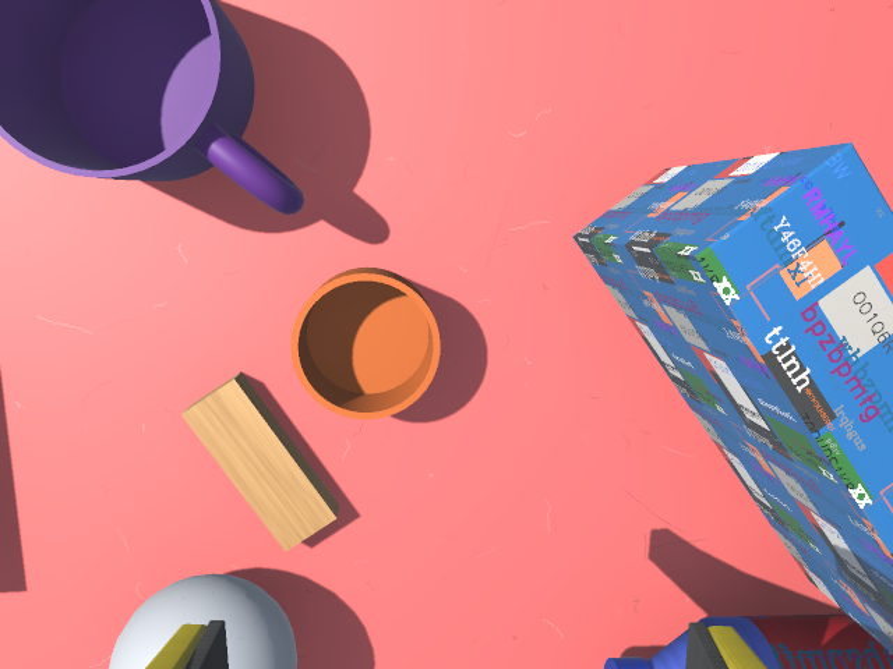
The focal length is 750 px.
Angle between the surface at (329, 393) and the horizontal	89 deg
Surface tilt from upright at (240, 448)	90 deg
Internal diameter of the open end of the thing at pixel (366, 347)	5 cm
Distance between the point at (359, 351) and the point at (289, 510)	7 cm
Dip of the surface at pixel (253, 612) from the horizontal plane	77 deg
